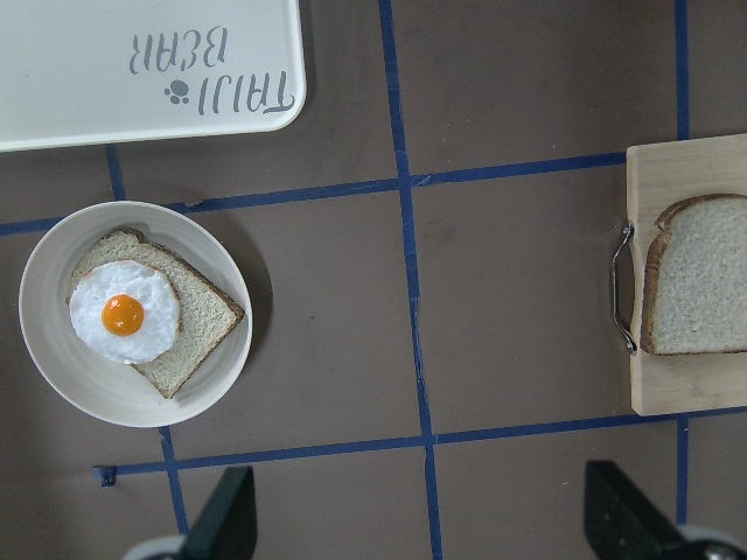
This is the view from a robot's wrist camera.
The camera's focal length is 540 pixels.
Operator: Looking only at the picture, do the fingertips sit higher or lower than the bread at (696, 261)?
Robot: Lower
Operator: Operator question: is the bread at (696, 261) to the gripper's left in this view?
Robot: No
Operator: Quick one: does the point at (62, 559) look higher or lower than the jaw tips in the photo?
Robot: Lower
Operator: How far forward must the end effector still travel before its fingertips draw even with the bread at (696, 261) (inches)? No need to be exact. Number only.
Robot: 12
